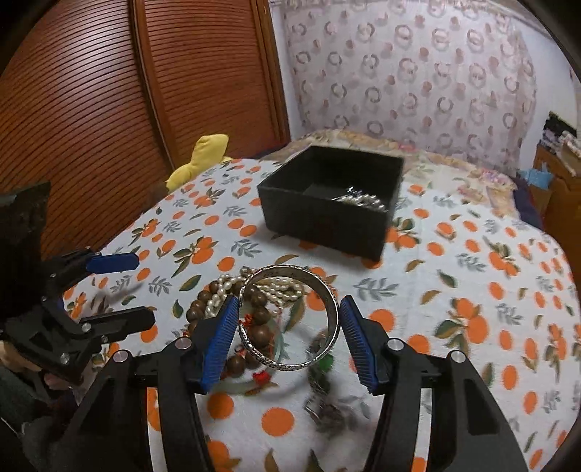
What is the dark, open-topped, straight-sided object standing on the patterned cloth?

It is a black box.

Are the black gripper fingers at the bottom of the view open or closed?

The gripper is open, with its two fingers spread apart.

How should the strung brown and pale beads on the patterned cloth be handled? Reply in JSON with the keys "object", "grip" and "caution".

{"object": "strung beads", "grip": "pinch gently and lift slowly", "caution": "avoid snagging or pulling hard on the strands"}

Can you estimate how far the black box located at (327, 203) is from the wooden slatted wardrobe located at (145, 91)? Reply in plain English.

Estimated: 87cm.

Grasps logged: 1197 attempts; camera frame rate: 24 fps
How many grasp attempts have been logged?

The log shows 1197 grasp attempts.

How far away from the viewer does point (247, 65) sit? Reply in plain English.

That's 87cm.

